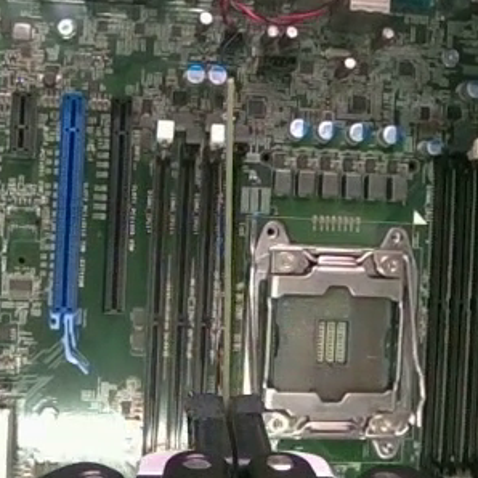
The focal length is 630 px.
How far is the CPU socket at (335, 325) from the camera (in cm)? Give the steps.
Physical span ≈ 8.3 cm
Edges: (332, 436), (338, 247)
Apparent span = √((338 - 332)² + (436 - 247)²) = 189 px
Distance from the camera = focal length × physical span / apparent span = 630 × 8.3 / 189 = 27.7 cm
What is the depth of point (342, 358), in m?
0.278
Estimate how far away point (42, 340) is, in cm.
26.9
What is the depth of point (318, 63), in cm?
28.1
